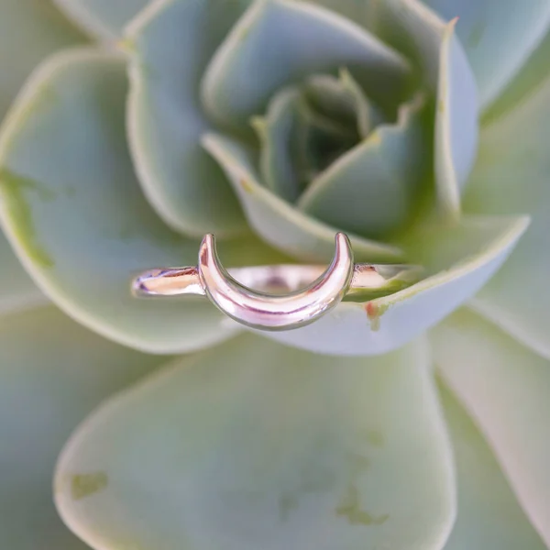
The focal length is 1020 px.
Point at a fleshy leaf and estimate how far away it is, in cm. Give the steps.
Location: (419, 300)
Edge pixels: (316, 351), (525, 223)
Span in the image = √((525 - 316)² + (351 - 223)²) = 245 px
True span ≈ 1.7 cm
Distance = focal length · true span / span in the image = 1020 · 1.7 / 245 = 7.1 cm
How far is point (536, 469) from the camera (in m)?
0.081
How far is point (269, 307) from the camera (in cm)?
6.7
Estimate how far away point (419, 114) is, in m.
0.082
